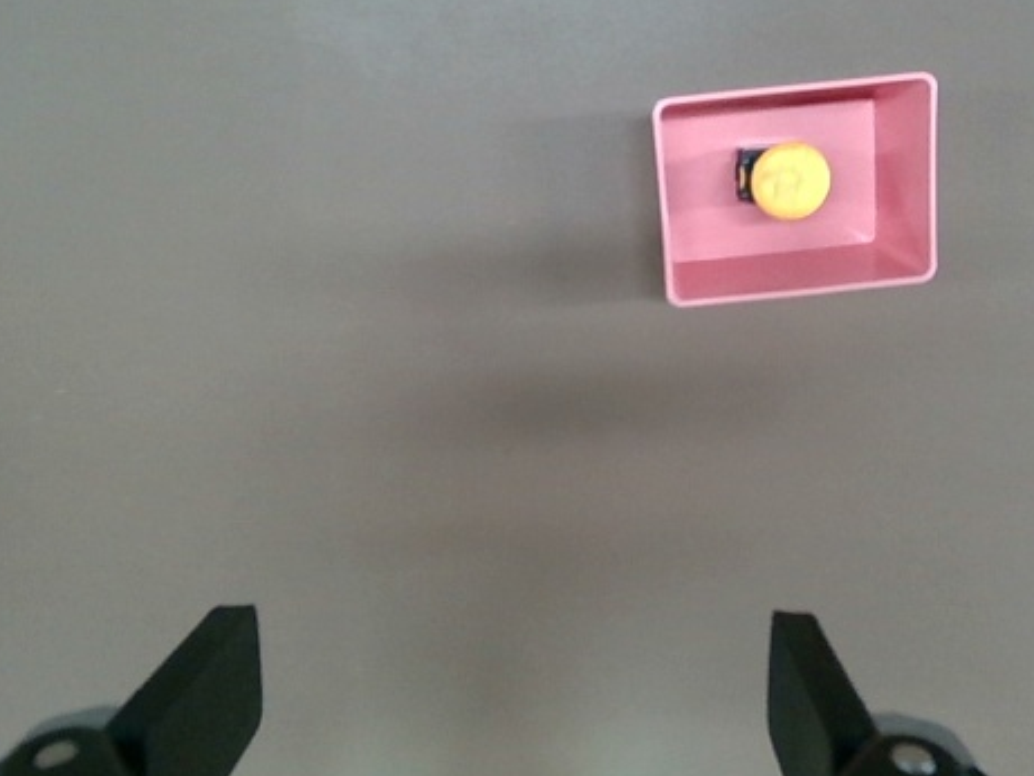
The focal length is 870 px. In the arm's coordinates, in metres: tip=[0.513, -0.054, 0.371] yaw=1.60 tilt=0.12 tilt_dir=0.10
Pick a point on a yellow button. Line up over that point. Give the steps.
Yellow button: pixel (790, 180)
Going straight down, the gripper lands at: (550, 274)
Offset right in the image ≈ 0.122 m
Offset up in the image ≈ 0.061 m
Image right, in the arm's axes = (cos(yaw), sin(yaw)) = (cos(1.60), sin(1.60)) = (-0.029, 1.000)
Image up, in the arm's axes = (-sin(yaw), cos(yaw)) = (-1.000, -0.029)
Move = offset right * image right + offset up * image up = 0.122 * (-0.029, 1.000) + 0.061 * (-1.000, -0.029) = (-0.065, 0.120) m
Target = tip + move = (0.513, -0.054) + (-0.065, 0.120) = (0.448, 0.066) m
Length of the move = sqrt((-0.065)^2 + 0.120^2) = 0.136 m
Lined up before the move (within 0.02 m)? 0.136 >= 0.02, so no
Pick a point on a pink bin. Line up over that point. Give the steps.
Pink bin: pixel (871, 236)
Going straight down, the gripper lands at: (550, 274)
Offset right in the image ≈ 0.194 m
Offset up in the image ≈ 0.021 m
Image right, in the arm's axes = (cos(yaw), sin(yaw)) = (cos(1.60), sin(1.60)) = (-0.029, 1.000)
Image up, in the arm's axes = (-sin(yaw), cos(yaw)) = (-1.000, -0.029)
Move = offset right * image right + offset up * image up = 0.194 * (-0.029, 1.000) + 0.021 * (-1.000, -0.029) = (-0.027, 0.193) m
Target = tip + move = (0.513, -0.054) + (-0.027, 0.193) = (0.486, 0.139) m
Length of the move = sqrt((-0.027)^2 + 0.193^2) = 0.195 m
Lined up before the move (within 0.02 m)? 0.195 >= 0.02, so no
